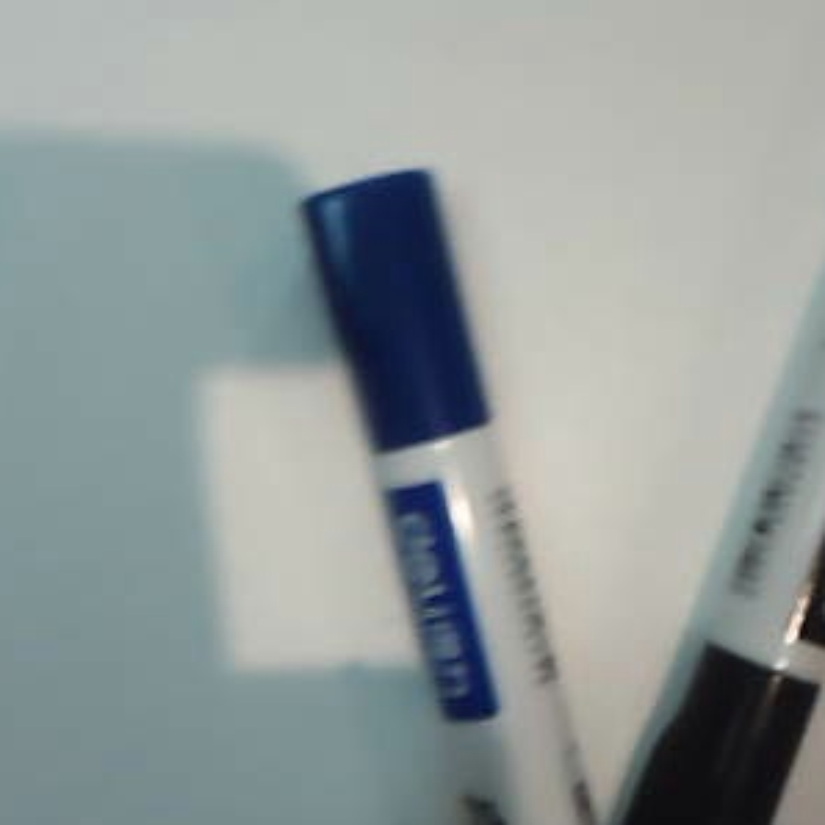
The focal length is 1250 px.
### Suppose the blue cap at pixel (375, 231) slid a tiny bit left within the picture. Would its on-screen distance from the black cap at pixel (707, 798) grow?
Yes

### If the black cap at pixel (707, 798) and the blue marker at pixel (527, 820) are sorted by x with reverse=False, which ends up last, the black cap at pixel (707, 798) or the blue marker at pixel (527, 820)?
The black cap

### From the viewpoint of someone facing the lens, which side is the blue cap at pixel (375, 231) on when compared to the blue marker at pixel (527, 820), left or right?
Right

